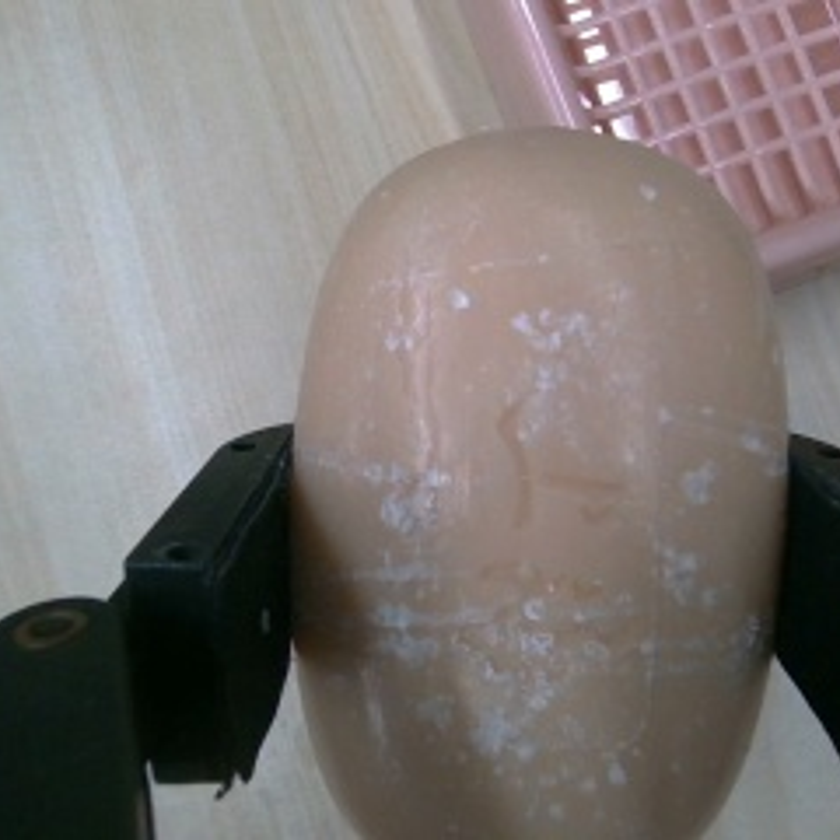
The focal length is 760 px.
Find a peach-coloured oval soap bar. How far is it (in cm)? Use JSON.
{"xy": [540, 481], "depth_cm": 7.1}
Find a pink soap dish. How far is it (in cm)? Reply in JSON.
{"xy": [824, 103], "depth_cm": 16.2}
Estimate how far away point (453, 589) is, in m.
0.072
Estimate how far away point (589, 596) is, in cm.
7.1
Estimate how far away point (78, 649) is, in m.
0.062
